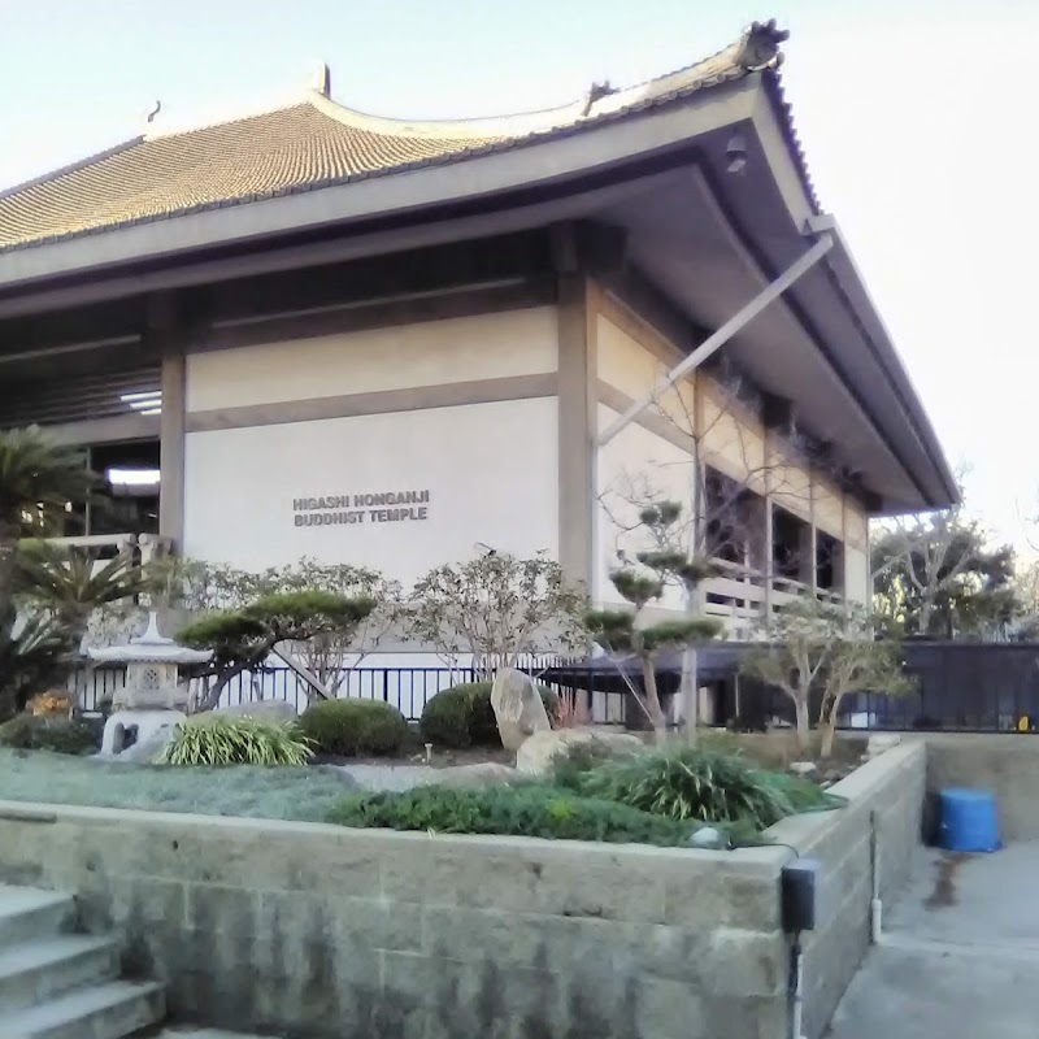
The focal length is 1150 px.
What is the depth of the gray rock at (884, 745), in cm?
1029.7
